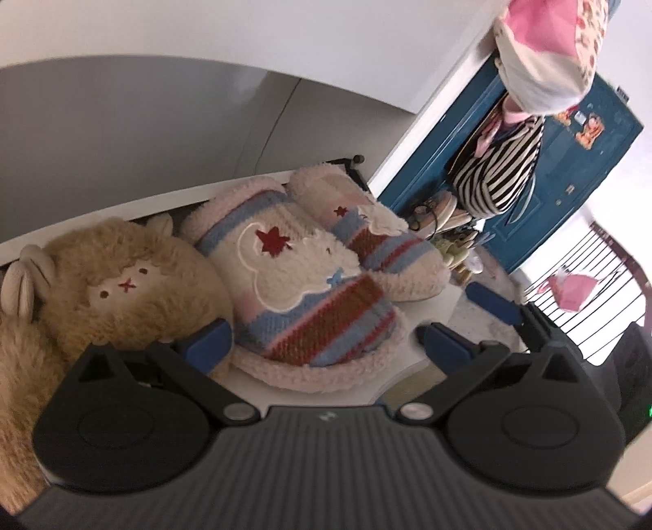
With the point at (357, 80) set to zero depth, the point at (345, 164) sits at 0.18 m.
The camera sees the point at (382, 171) at a depth of 0.35 m.
In the comparison between the point at (172, 23) and the point at (505, 186), the closer to the camera is the point at (172, 23).
